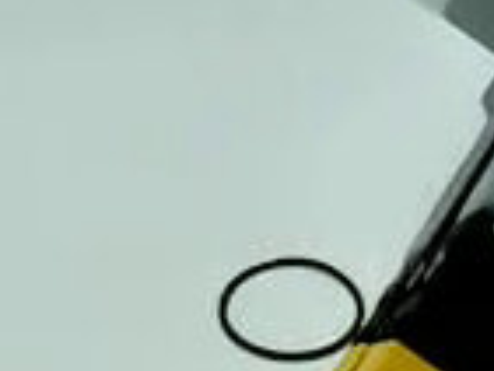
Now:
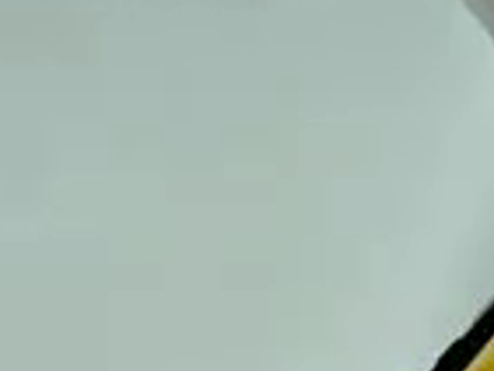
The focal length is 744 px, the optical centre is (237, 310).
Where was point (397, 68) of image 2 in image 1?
[220, 39]
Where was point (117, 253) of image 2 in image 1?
out of view
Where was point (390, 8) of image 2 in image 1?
out of view
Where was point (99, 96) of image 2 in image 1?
out of view
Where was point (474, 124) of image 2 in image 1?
[275, 84]
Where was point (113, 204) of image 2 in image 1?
out of view
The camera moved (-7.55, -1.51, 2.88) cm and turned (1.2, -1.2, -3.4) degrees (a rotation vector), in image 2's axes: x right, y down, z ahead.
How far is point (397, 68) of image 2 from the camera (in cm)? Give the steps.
In image 1: (220, 39)
Lens distortion: too large to triangulate
Estimated depth ≈ 36.7 cm
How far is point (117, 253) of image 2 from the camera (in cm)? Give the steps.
In image 1: out of view, so can't triangulate
Estimated depth ≈ 25.2 cm
